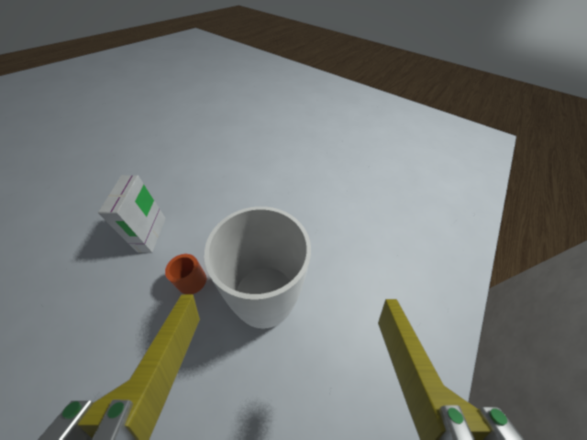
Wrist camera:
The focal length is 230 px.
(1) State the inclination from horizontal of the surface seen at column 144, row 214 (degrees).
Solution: 90
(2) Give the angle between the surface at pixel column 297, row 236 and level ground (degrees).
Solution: 89
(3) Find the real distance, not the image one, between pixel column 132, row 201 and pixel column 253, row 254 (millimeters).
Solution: 146
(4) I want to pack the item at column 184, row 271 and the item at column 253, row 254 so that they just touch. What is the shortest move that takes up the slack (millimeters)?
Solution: 35
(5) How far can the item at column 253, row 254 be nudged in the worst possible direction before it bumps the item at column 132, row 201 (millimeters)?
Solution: 117
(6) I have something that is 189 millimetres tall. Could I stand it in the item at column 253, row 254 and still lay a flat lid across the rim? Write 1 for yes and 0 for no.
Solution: 0
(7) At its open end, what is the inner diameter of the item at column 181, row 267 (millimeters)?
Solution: 25
